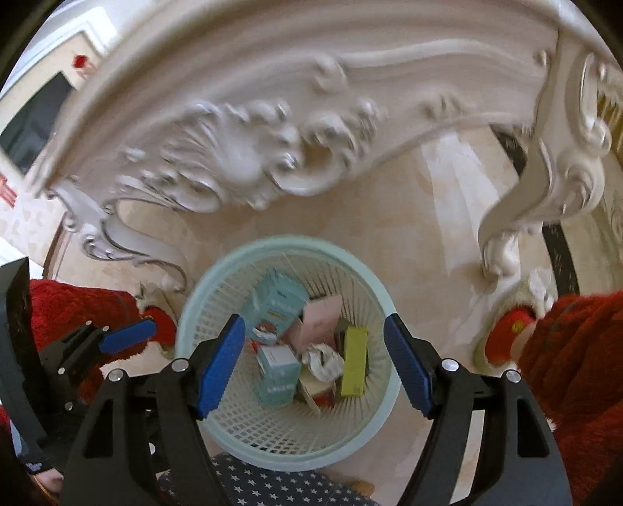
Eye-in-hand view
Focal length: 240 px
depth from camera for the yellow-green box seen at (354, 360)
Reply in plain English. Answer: The distance from the camera to the yellow-green box seen at (354, 360) is 28.4cm.
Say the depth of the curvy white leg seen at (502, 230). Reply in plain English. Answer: From where the picture was taken, the curvy white leg seen at (502, 230) is about 27.2cm away.
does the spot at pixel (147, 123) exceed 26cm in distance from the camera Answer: No
